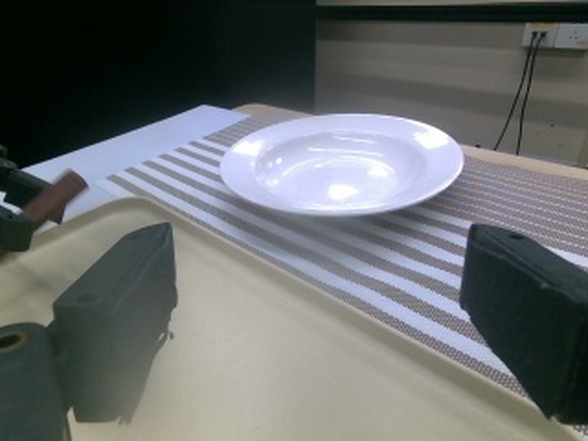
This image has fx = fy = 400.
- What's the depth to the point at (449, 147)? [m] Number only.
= 0.352
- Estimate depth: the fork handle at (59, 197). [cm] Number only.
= 24.8
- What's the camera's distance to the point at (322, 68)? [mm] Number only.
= 1735
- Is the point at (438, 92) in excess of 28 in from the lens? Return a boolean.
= True
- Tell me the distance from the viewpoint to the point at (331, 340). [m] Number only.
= 0.222
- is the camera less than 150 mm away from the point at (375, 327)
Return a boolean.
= False
